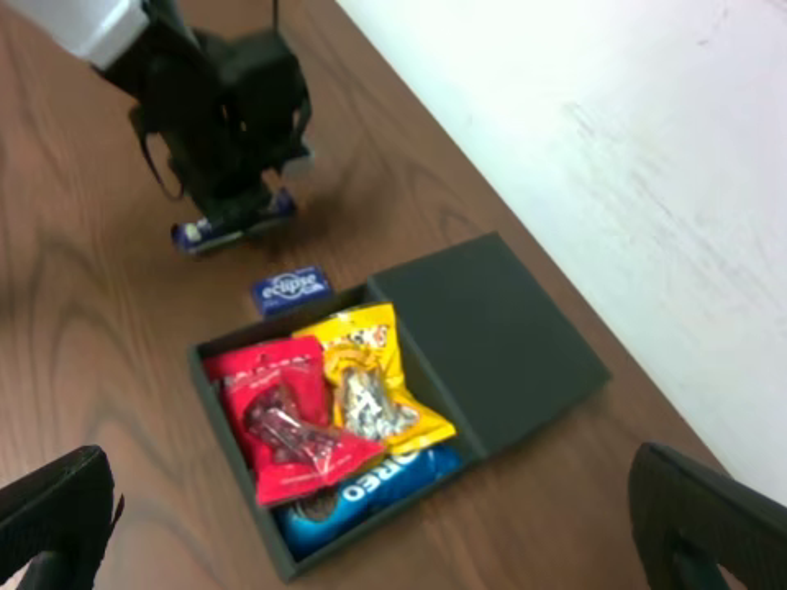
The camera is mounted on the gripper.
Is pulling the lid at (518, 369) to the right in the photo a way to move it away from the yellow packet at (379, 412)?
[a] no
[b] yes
[b] yes
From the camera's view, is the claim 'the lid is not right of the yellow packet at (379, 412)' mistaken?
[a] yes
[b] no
[a] yes
